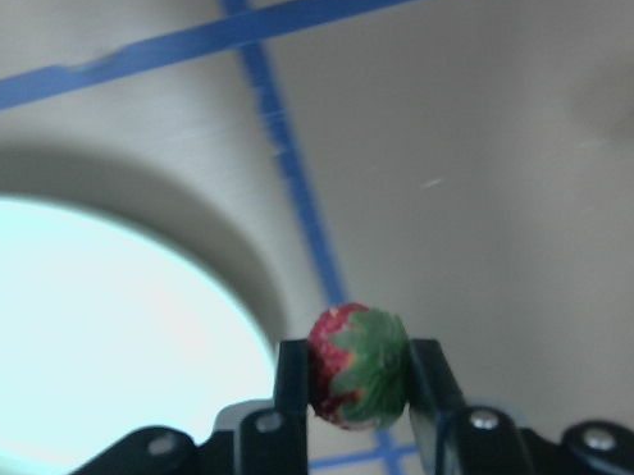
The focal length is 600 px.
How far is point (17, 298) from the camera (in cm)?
24.8
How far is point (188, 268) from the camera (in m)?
0.221
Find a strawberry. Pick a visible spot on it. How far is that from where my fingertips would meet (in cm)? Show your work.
Where the fingertips would meet: pixel (360, 374), depth ≈ 15.9 cm
Strawberry: pixel (356, 342), depth ≈ 14.6 cm
Forward = object depth − fingertip depth = 14.6 − 15.9 = -1.3 cm
Right of the fingertips ≈ -0.2 cm
Down from the fingertips ≈ -1.1 cm
Straight-line distance = √(forward² + right² + down²) = √((-1.3)² + (-0.2)² + (-1.1)²) = 1.7 cm
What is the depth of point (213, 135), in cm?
21.3
